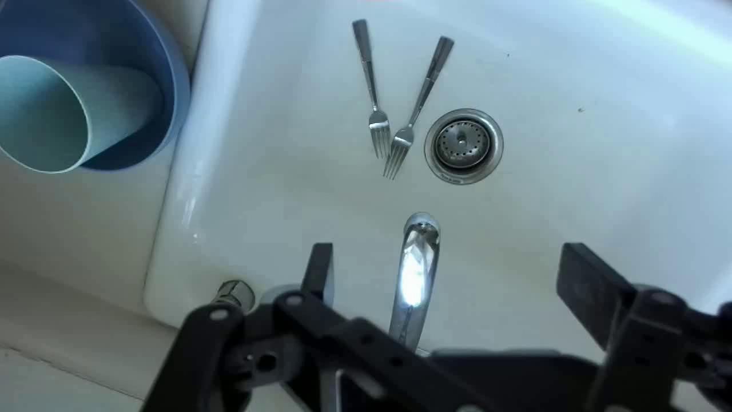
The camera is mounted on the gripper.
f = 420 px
How much jaw opening does the drain @ (464, 143) require? No need to be exact. Say it as you would aloud.
eleven centimetres

The drain @ (464, 143) or the blue bowl @ (92, 32): which one is farther away from the camera?
the drain

